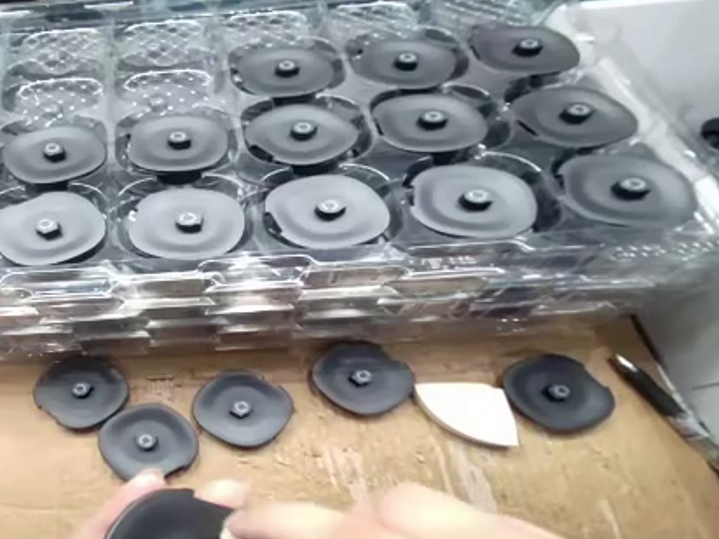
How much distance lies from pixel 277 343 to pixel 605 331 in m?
0.232

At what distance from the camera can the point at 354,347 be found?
0.395 metres

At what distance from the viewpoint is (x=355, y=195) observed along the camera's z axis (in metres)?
0.310

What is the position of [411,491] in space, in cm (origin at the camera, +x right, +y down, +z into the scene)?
(1.2, 7.1, 14.0)

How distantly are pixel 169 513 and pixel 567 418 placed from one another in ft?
1.024

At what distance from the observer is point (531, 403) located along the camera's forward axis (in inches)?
15.91

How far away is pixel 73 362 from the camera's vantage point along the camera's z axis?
0.332 metres

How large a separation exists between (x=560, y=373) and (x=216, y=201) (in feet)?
0.918

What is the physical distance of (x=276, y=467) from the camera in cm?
34.5

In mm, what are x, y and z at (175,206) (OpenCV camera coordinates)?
(-96, -46, 282)

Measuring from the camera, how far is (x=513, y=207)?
0.327 metres

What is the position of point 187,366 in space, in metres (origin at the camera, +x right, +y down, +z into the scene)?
(-0.117, 0.091, 0.369)

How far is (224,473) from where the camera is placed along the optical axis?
33.5 centimetres

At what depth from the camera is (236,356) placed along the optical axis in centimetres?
38.1

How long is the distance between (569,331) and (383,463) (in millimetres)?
184

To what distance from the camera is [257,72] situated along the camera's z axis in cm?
35.9
